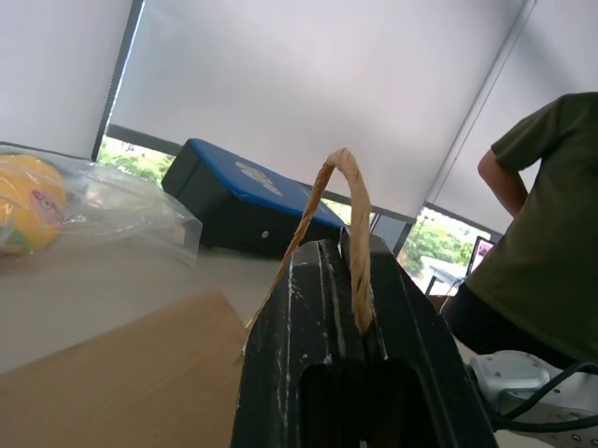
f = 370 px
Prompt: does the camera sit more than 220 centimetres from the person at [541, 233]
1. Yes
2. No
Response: 2

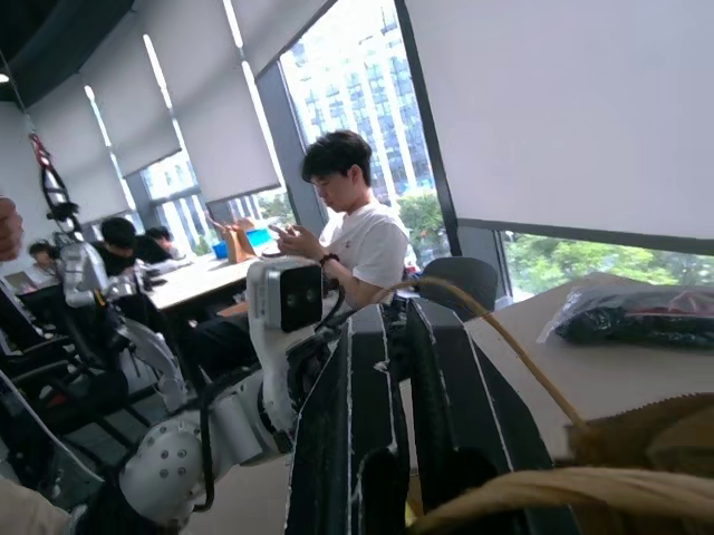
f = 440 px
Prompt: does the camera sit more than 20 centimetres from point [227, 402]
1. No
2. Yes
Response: 2

